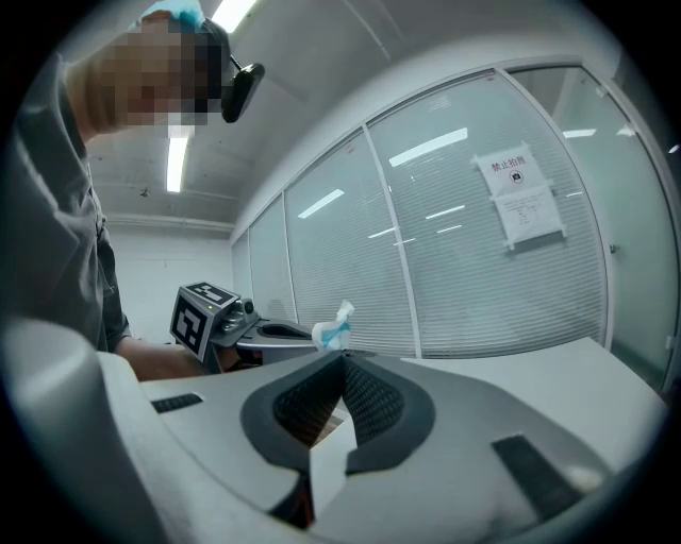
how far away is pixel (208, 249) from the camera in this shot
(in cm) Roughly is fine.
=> 282
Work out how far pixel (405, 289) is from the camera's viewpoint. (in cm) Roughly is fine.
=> 86
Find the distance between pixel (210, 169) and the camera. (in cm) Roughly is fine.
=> 224
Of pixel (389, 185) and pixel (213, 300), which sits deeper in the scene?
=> pixel (389, 185)
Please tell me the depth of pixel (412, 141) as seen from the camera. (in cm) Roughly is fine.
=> 80
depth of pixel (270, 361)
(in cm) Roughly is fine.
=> 16
